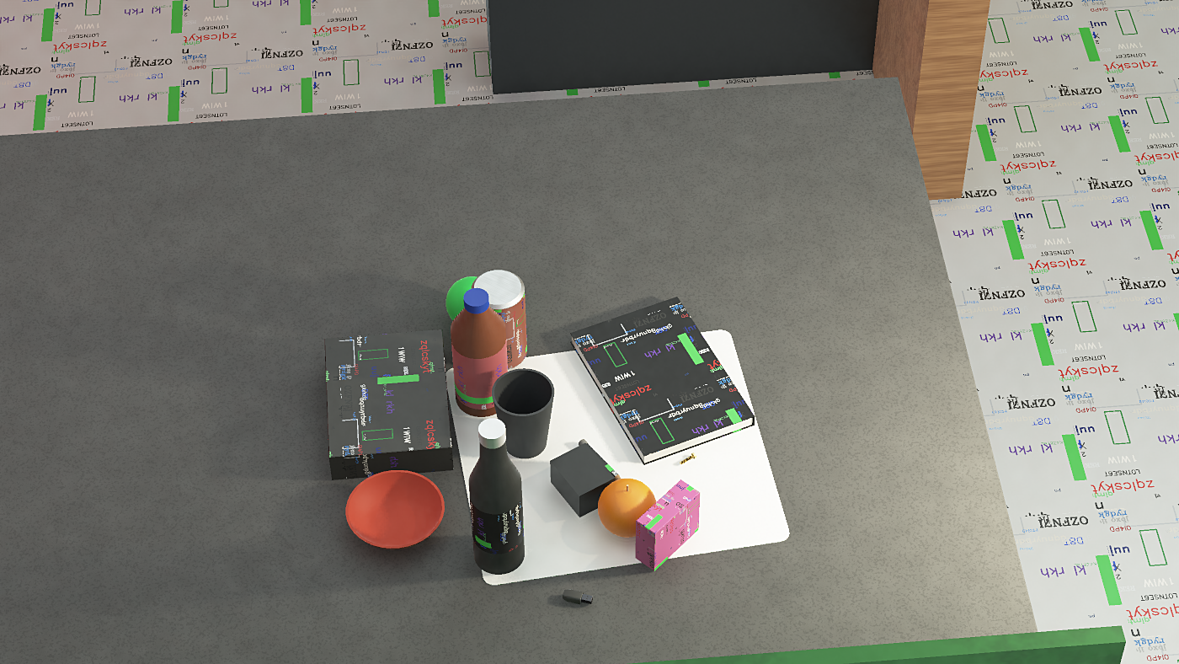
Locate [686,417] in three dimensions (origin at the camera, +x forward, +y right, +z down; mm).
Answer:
(3021, 119, 105)

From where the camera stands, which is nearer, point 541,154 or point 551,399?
point 551,399

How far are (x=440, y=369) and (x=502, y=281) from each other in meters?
0.13

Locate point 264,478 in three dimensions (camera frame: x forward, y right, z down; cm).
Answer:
(298.7, -39.3, 17.7)

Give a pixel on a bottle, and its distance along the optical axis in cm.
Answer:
[477, 353], 295.9 cm

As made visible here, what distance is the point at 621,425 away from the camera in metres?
3.03

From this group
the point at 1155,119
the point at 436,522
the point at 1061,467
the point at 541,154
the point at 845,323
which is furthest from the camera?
the point at 1155,119

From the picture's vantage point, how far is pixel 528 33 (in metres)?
4.63

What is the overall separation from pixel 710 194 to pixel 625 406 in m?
0.41

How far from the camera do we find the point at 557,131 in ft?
11.12

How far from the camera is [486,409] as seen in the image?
3037 millimetres

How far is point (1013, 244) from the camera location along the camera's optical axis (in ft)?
14.65

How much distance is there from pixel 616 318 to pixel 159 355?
1.899 feet

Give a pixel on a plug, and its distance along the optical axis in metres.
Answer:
(577, 597), 2.853 metres

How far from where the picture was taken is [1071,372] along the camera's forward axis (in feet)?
13.98

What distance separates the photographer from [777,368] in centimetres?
309.8

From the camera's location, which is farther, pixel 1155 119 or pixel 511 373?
pixel 1155 119

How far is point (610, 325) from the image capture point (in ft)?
10.25

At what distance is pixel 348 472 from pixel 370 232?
417 millimetres
